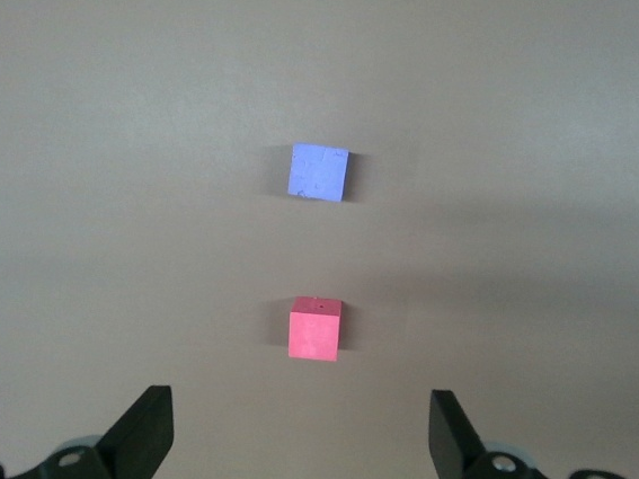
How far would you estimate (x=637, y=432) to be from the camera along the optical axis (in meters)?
0.577

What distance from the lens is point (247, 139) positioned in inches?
21.63

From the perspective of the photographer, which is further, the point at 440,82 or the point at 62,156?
the point at 62,156

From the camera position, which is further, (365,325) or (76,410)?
(76,410)

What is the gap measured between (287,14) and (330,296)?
35.1cm

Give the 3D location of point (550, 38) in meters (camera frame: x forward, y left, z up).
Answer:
(0.501, -0.268, 0.232)

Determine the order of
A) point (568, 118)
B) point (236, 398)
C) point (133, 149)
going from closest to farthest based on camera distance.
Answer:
1. point (568, 118)
2. point (133, 149)
3. point (236, 398)

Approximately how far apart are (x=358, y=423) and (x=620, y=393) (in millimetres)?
356

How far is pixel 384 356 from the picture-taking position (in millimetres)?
587

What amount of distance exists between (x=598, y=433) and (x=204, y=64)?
2.338ft

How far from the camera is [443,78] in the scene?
519 mm

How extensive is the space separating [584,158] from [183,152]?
0.495m

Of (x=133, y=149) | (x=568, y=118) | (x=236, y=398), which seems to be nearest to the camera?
(x=568, y=118)

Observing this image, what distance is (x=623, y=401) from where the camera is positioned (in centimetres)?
57.1

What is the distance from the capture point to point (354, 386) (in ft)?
1.962

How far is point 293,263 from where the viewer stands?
1.882ft

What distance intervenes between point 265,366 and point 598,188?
48.8cm

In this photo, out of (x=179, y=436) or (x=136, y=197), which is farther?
(x=179, y=436)

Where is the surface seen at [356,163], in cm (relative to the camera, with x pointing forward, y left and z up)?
(54.4, -4.6, 9.3)

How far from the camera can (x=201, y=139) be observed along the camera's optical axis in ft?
1.818

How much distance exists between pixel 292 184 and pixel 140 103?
0.229 metres

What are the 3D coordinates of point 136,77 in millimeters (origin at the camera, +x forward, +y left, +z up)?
(546, 225, 200)

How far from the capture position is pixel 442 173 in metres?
0.538
